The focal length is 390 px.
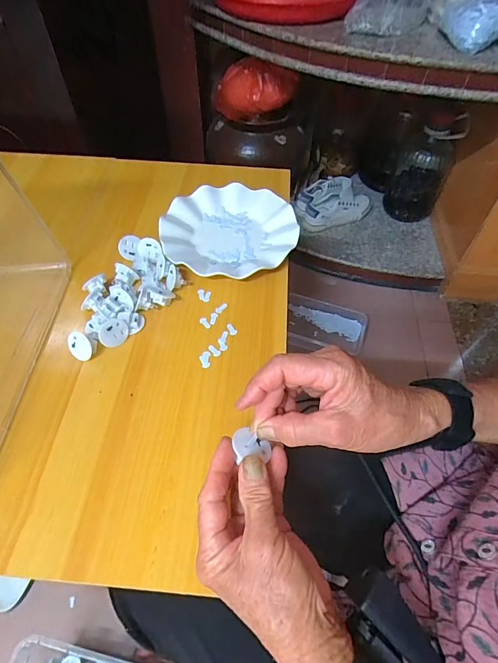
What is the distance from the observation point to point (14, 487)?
34.3cm

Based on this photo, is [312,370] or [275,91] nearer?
[312,370]

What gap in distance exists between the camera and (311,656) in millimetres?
230

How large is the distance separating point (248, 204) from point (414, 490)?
0.430 m

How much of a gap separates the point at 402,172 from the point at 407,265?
301 mm

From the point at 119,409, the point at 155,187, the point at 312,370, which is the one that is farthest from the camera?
the point at 155,187

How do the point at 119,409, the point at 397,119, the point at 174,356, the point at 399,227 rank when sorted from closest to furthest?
the point at 119,409, the point at 174,356, the point at 397,119, the point at 399,227

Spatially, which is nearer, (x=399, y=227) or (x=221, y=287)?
(x=221, y=287)

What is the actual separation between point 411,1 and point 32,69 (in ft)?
2.406

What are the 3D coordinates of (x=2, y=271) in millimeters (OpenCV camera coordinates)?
(-314, -77, 493)

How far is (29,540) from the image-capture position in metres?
0.320

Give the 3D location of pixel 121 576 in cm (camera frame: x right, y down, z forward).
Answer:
(-10.2, 19.5, 30.7)

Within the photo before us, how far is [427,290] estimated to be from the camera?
47.11 inches

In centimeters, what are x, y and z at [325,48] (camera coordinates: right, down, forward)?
(15.8, -58.4, 79.7)

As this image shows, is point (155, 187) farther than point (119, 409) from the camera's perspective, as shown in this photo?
Yes

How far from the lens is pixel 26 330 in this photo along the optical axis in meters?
0.443

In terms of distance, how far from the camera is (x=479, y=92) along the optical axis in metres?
0.736

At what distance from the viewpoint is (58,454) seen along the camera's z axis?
36.1 centimetres

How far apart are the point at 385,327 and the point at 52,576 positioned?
3.191ft

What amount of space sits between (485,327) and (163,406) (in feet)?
3.460

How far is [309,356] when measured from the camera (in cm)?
27.9

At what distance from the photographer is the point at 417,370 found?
101.6 cm

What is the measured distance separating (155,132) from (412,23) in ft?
2.350
